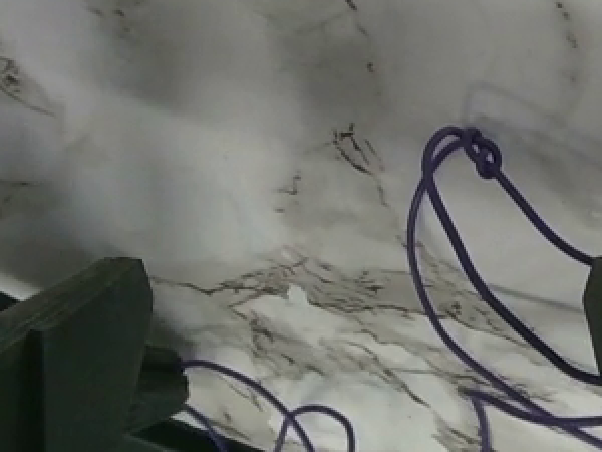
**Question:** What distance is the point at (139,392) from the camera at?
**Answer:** 21.8 centimetres.

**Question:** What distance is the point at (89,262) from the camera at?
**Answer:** 23.3 centimetres.

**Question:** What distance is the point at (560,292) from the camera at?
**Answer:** 18.0 centimetres.

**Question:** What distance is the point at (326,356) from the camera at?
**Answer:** 22.2 centimetres.

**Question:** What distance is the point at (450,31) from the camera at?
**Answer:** 15.1 centimetres.

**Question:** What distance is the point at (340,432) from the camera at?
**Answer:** 24.1 centimetres.

